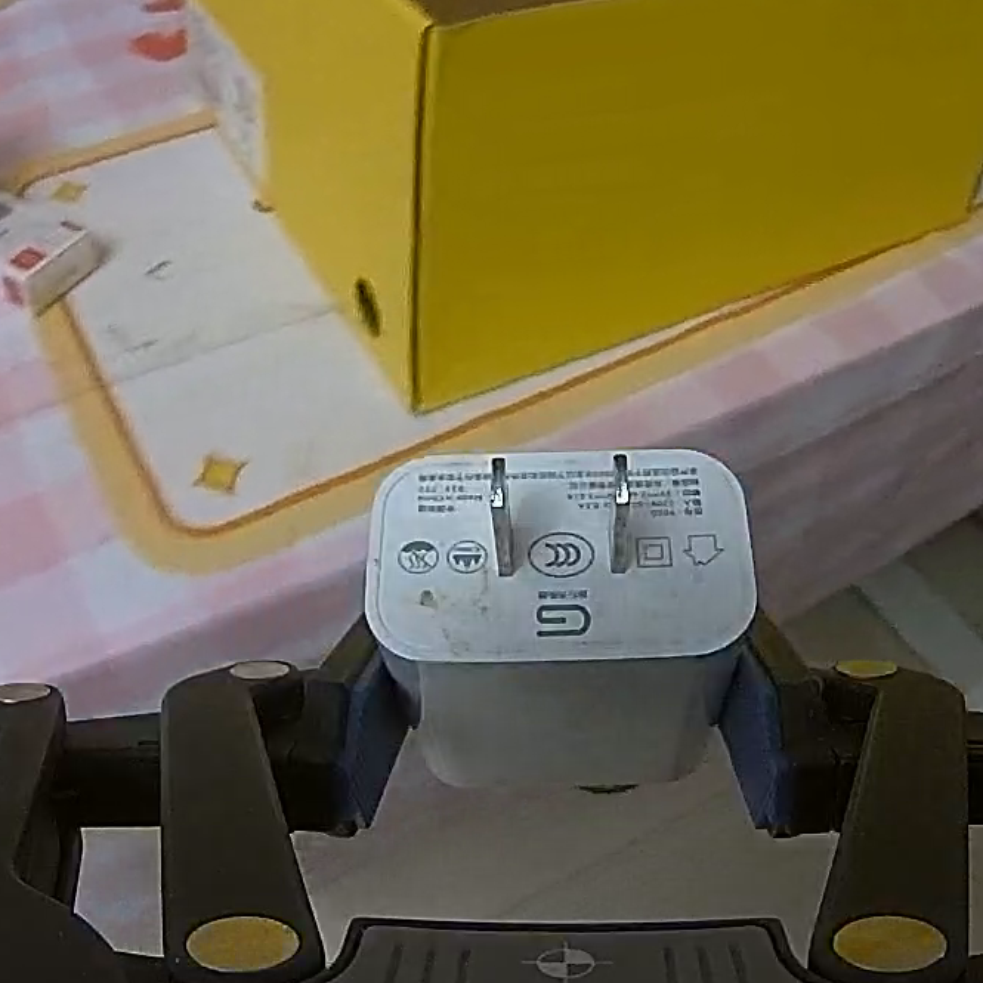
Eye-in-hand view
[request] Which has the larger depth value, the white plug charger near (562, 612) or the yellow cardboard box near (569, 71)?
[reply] the yellow cardboard box
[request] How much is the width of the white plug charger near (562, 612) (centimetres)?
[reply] 4 centimetres
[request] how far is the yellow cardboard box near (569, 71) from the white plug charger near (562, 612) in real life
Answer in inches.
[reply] 7 inches
